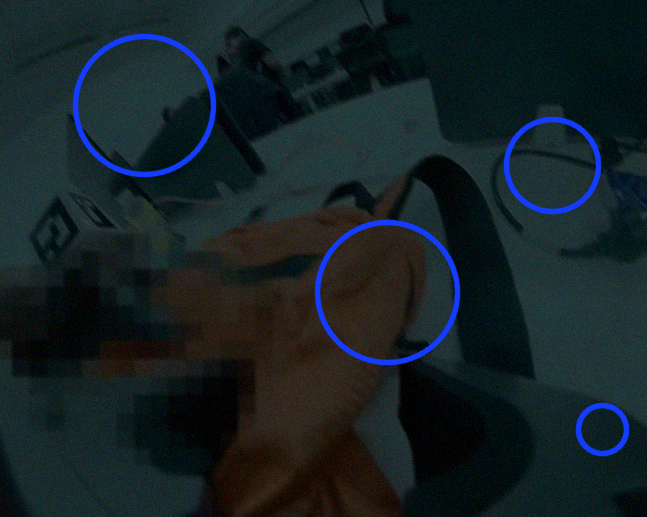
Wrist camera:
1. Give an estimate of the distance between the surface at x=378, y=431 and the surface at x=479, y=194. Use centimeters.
21.7
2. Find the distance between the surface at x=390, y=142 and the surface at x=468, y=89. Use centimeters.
16.3
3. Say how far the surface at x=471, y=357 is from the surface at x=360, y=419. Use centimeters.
8.4
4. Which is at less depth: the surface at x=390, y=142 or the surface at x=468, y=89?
surface at x=468, y=89
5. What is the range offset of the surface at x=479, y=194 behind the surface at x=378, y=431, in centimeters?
6.3
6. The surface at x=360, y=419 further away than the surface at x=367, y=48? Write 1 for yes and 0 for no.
0
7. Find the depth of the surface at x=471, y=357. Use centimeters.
12.4
